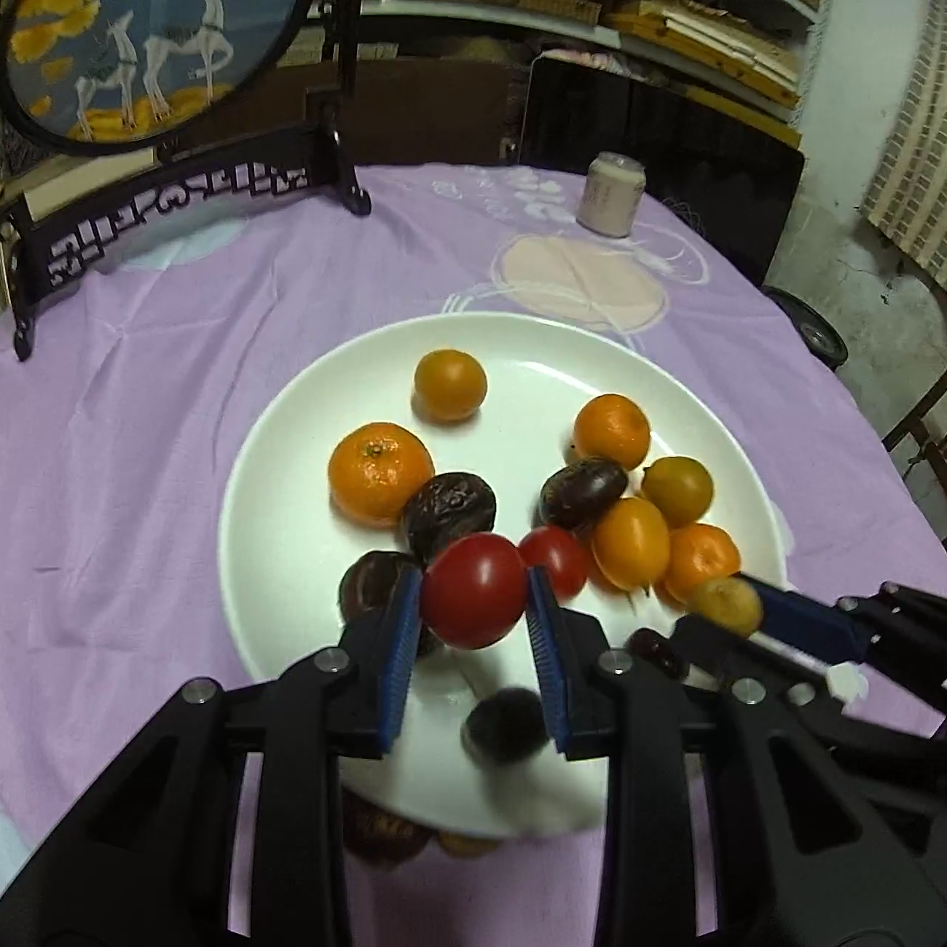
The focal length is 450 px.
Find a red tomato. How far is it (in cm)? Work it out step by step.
Position in the image: (473, 596)
Edges: (434, 632), (516, 549)
Apparent size = √((516 - 434)² + (632 - 549)²) = 117 px
Physical size ≈ 3.1 cm
Distance = focal length · physical size / apparent size = 450 · 3.1 / 117 = 11.9 cm
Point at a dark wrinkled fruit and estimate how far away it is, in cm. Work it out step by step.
Position in the image: (449, 508)
Edges: (404, 533), (490, 489)
Apparent size = √((490 - 404)² + (533 - 489)²) = 97 px
Physical size ≈ 3.7 cm
Distance = focal length · physical size / apparent size = 450 · 3.7 / 97 = 17.2 cm
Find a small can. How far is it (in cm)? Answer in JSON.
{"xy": [615, 186], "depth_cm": 39.4}
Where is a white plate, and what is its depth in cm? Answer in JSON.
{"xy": [287, 551], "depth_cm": 17.3}
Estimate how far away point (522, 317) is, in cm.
25.6
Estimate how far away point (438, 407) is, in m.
0.220
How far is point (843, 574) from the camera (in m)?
0.211
